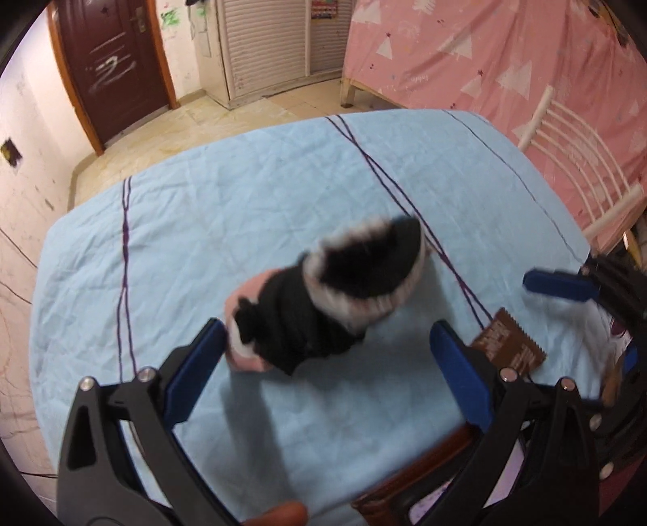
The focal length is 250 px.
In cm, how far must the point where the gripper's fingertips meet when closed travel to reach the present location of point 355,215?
6.9

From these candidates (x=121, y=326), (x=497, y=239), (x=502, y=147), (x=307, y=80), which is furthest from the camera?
(x=307, y=80)

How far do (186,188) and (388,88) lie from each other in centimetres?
155.5

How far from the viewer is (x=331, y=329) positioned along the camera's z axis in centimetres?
8.6

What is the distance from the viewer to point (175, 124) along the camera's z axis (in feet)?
4.971

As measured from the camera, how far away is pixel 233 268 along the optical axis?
0.438 feet

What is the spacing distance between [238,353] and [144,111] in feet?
8.168

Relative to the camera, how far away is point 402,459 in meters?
0.086

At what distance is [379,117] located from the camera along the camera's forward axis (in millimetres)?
225

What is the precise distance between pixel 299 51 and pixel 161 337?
7.343 ft

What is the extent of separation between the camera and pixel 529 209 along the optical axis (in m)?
0.182

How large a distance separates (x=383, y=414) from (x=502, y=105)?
1.408 m

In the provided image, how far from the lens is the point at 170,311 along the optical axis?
11.7 cm

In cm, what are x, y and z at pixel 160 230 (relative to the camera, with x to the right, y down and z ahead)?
(-11.4, -1.7, 14.2)

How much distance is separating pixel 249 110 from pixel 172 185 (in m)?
1.807

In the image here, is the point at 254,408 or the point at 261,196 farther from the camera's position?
the point at 261,196

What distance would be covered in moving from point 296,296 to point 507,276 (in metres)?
0.148

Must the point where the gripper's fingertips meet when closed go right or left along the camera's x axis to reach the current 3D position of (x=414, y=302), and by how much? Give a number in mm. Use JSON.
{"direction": "right", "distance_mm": 48}

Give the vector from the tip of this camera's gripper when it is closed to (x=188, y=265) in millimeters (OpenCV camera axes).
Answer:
(-82, -29, 2)

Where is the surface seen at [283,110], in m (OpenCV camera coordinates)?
(-0.323, -1.060, 1.579)

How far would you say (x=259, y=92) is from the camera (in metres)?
1.631

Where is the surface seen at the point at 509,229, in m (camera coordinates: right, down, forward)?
(0.151, -0.022, 0.165)

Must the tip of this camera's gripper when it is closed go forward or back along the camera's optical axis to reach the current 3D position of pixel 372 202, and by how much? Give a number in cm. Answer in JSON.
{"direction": "forward", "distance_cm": 3.4}

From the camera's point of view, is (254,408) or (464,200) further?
(464,200)

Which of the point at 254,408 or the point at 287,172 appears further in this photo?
the point at 287,172

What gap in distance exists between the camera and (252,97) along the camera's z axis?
1.628m

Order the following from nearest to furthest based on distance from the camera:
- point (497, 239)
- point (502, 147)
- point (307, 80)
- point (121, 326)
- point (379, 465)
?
point (379, 465) < point (121, 326) < point (497, 239) < point (502, 147) < point (307, 80)
